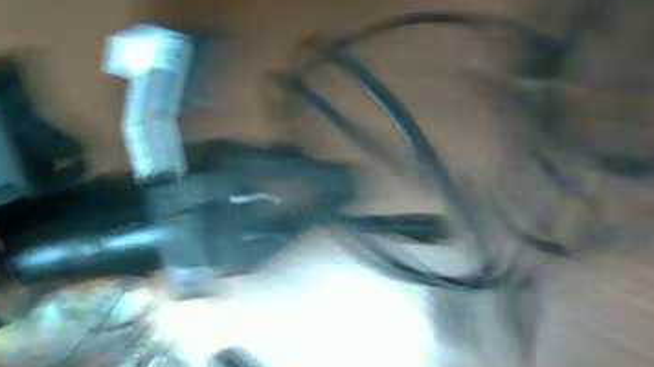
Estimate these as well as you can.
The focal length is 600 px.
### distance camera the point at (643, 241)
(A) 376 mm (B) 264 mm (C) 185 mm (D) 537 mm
(A) 376 mm

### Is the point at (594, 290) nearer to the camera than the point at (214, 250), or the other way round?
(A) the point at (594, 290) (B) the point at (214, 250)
(B) the point at (214, 250)

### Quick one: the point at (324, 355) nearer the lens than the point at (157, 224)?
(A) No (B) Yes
(A) No

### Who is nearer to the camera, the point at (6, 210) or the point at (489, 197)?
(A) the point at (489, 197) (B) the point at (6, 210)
(B) the point at (6, 210)

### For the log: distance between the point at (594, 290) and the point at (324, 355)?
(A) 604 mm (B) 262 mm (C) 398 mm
(B) 262 mm

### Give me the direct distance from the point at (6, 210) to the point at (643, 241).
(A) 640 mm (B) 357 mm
(B) 357 mm

